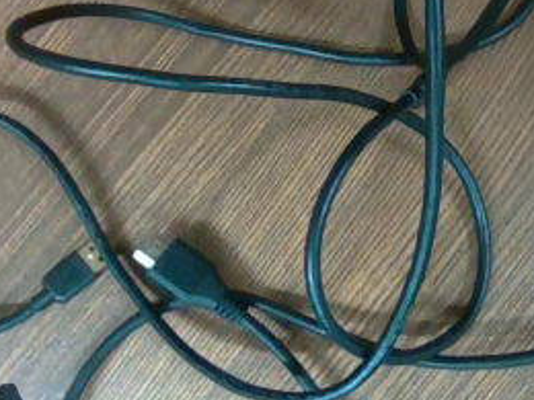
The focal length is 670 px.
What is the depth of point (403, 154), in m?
0.29
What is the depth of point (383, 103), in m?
0.29
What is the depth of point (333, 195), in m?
0.28
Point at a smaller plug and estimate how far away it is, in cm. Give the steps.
Location: (179, 267)
Endpoints: (166, 294), (198, 251)
Span in the image = sqrt((198 - 166)^2 + (294 - 251)^2) = 54 px
Real span: about 2.2 cm
Distance from the camera = focal length * real span / span in the image = 670 * 2.2 / 54 = 27.3 cm
